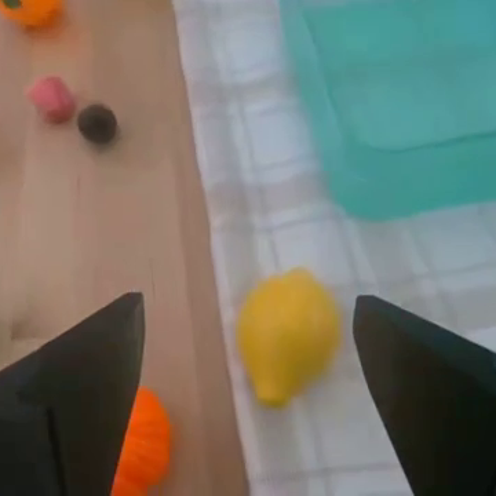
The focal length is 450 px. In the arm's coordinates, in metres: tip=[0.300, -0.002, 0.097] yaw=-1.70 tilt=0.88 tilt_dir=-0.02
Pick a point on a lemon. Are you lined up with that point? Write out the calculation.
Lemon: pixel (288, 318)
Going straight down, the gripper lands at: (263, 384)
Offset right in the picture ≈ 0.011 m
Offset up in the picture ≈ 0.024 m
Picture right, in the arm's axes = (cos(yaw), sin(yaw)) = (cos(-1.70), sin(-1.70)) = (-0.129, -0.992)
Picture up, in the arm's axes = (-sin(yaw), cos(yaw)) = (0.992, -0.129)
Move = offset right × picture right + offset up × picture up = 0.011 × (-0.129, -0.992) + 0.024 × (0.992, -0.129) = (0.022, -0.014) m
Target = tip + move = (0.300, -0.002) + (0.022, -0.014) = (0.322, -0.016) m
Distance to move = √(0.022² + (-0.014)²) = 0.026 m
Lined up (within 0.02 m)? 0.026 ≥ 0.02, so no
